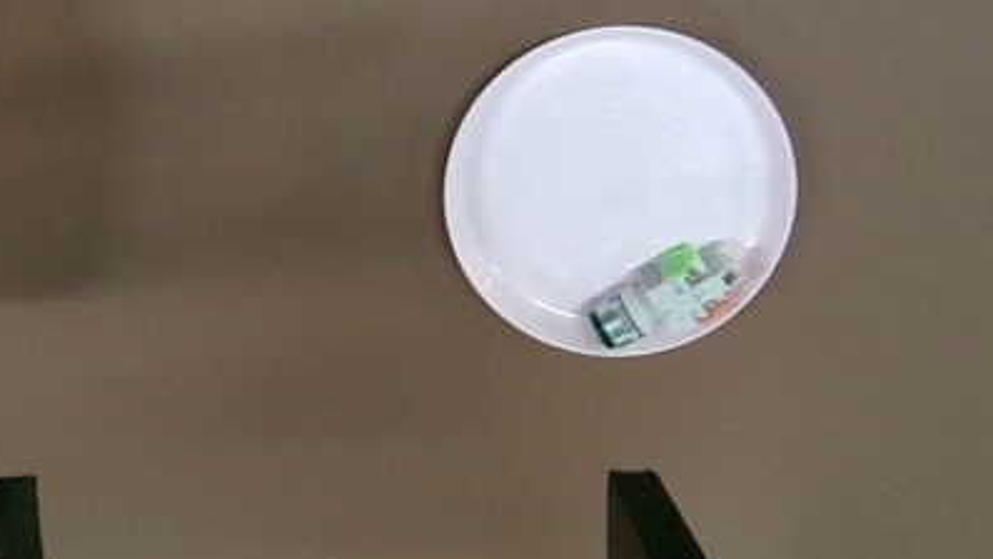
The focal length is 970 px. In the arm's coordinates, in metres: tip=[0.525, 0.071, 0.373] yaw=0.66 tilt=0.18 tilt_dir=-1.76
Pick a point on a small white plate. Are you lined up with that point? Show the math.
Small white plate: pixel (622, 143)
Spot straight below the gripper: (454, 88)
Gap right in the image ~ 0.091 m
Gap up in the image ~ -0.029 m
Image right, in the arm's axes = (cos(yaw), sin(yaw)) = (cos(0.66), sin(0.66)) = (0.790, 0.613)
Image up, in the arm's axes = (-sin(yaw), cos(yaw)) = (-0.613, 0.790)
Move = gap right * image right + gap up * image up = 0.091 * (0.790, 0.613) + (-0.029) * (-0.613, 0.790) = (0.090, 0.033) m
Goal = tip + move = (0.525, 0.071) + (0.090, 0.033) = (0.615, 0.104) m
Distance to move = sqrt(0.090**2 + 0.033**2) = 0.096 m
Lined up (within 0.02 m)? 0.096 >= 0.02, so no
